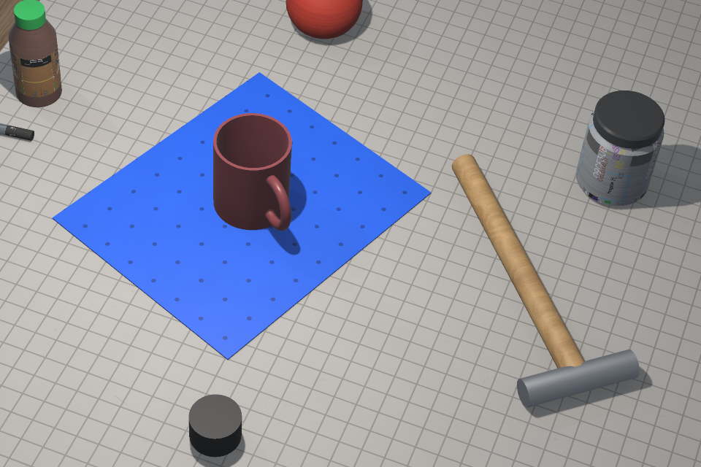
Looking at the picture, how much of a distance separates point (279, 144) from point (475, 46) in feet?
1.004

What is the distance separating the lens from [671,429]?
1462 millimetres

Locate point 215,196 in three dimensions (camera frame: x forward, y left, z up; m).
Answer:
(1.578, 0.131, 0.036)

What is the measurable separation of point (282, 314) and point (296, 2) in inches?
14.83

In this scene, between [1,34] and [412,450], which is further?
[1,34]

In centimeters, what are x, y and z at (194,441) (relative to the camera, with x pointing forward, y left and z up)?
(140.7, 13.5, -18.0)

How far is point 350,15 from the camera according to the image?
1.721 meters

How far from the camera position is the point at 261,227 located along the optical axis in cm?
157.8

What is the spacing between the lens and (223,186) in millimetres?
1547

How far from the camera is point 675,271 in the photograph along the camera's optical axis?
1.581 m

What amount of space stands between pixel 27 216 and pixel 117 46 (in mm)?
251

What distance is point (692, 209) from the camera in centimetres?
163.5

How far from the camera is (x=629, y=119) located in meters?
1.571

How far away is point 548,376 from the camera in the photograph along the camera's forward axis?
145.8cm

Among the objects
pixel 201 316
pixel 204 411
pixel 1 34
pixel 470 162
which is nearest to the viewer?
pixel 204 411

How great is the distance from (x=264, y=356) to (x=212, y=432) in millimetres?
115
